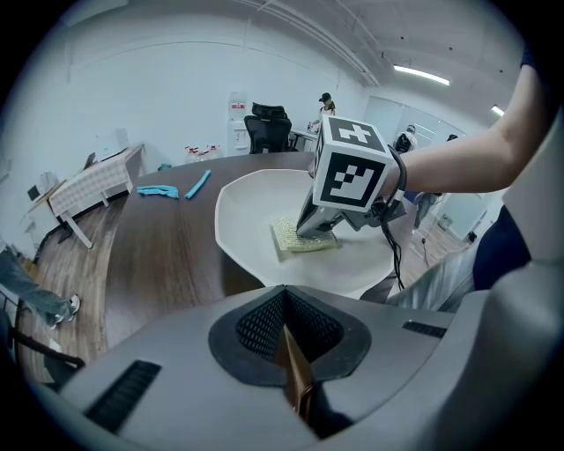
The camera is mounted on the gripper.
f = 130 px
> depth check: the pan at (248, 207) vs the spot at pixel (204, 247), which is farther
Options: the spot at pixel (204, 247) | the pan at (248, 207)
the pan at (248, 207)
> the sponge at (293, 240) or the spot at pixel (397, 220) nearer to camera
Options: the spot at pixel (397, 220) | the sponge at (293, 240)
the sponge at (293, 240)
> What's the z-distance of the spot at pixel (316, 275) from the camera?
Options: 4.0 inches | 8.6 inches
8.6 inches
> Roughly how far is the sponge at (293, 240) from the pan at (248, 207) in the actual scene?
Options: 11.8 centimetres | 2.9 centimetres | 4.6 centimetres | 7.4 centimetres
11.8 centimetres
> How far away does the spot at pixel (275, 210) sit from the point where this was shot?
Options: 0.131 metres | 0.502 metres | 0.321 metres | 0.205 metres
0.321 metres
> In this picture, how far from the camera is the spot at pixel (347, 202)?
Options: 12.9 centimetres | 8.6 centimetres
12.9 centimetres
